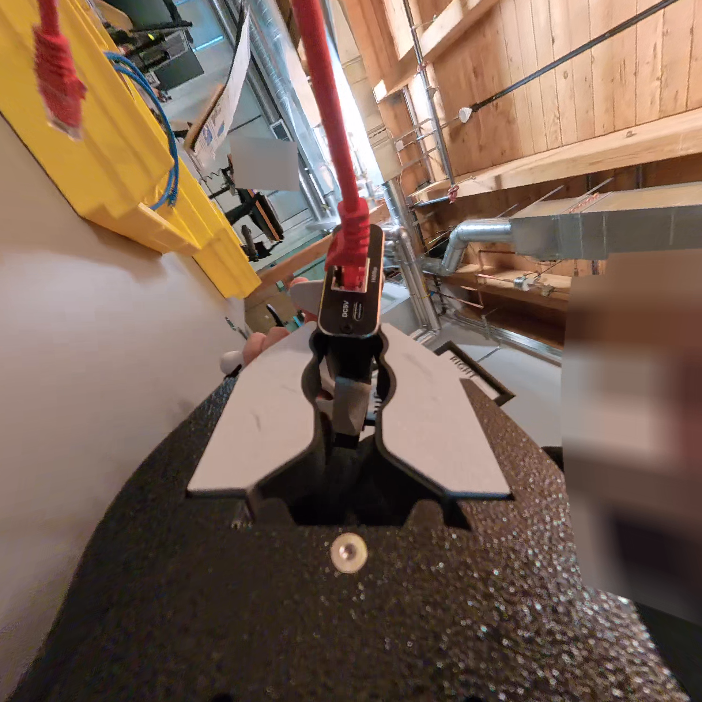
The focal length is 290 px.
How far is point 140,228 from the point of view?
0.321 metres

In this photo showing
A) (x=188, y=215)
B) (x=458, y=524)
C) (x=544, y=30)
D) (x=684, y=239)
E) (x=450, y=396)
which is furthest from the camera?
(x=544, y=30)

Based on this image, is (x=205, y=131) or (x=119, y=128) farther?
(x=205, y=131)

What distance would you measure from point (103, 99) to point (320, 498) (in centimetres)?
46.8

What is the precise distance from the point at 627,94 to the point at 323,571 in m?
3.133

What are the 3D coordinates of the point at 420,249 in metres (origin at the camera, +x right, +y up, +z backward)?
(0.993, 1.449, -4.222)

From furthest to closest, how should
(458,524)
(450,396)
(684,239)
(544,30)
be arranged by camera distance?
(544,30) → (684,239) → (450,396) → (458,524)

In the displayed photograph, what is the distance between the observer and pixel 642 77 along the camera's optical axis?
72.04 inches

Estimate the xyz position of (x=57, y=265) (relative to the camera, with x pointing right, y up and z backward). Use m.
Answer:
(-0.204, 0.060, -0.205)

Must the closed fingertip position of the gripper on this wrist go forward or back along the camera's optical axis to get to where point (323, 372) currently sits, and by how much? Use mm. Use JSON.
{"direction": "forward", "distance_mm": 35}

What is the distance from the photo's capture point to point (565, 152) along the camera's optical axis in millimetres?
2249

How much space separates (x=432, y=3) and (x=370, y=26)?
1.039 m

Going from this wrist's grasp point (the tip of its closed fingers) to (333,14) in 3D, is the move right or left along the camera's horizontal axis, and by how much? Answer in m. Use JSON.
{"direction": "left", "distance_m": 0.161}

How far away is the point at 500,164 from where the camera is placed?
3.012 metres

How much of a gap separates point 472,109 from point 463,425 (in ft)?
12.184

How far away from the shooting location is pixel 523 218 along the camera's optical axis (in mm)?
2153

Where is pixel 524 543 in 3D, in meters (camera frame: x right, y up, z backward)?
(0.032, -0.035, -0.054)

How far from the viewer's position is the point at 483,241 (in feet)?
9.075

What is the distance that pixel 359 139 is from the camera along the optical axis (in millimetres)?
3452

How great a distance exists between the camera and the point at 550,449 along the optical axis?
0.408 metres

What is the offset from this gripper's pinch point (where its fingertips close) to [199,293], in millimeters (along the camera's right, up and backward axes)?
(-271, 92, -385)

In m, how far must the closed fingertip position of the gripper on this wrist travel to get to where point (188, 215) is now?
0.452

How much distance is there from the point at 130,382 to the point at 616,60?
3122 millimetres

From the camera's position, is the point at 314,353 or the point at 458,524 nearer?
the point at 458,524

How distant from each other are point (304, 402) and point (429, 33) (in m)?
3.624

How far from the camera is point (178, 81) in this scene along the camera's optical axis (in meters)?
4.748

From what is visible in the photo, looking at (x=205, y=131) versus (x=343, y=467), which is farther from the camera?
(x=205, y=131)
